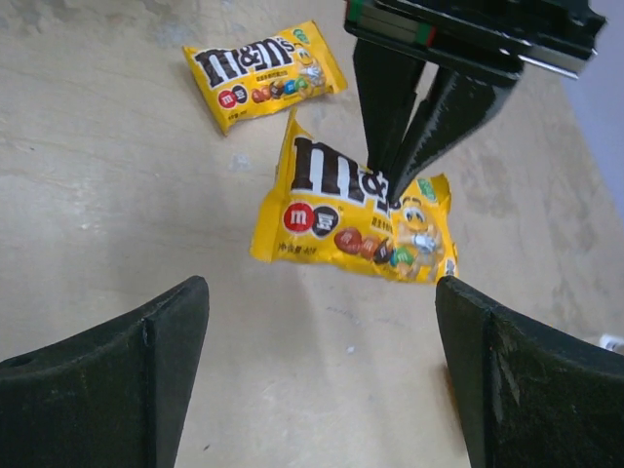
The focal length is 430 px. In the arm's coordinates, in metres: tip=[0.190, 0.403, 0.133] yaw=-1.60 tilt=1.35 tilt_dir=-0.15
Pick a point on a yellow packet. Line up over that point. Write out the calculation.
Yellow packet: at (259, 77)
Where the gripper would land: (222, 342)
Offset right in the picture: about 0.002 m
Offset up in the picture: about 0.186 m
Picture right, in the arm's axes = (cos(yaw), sin(yaw)) = (cos(-1.60), sin(-1.60)) = (-0.029, -1.000)
Picture up, in the arm's axes = (-sin(yaw), cos(yaw)) = (1.000, -0.029)
Move = offset right * picture right + offset up * picture up = 0.002 * (-0.029, -1.000) + 0.186 * (1.000, -0.029) = (0.186, -0.007) m
New position = tip + move = (0.190, 0.403) + (0.186, -0.007) = (0.376, 0.396) m
Length of the move = sqrt(0.186^2 + (-0.007)^2) = 0.186 m
Lined up before the move (within 0.02 m)? 0.186 >= 0.02, so no
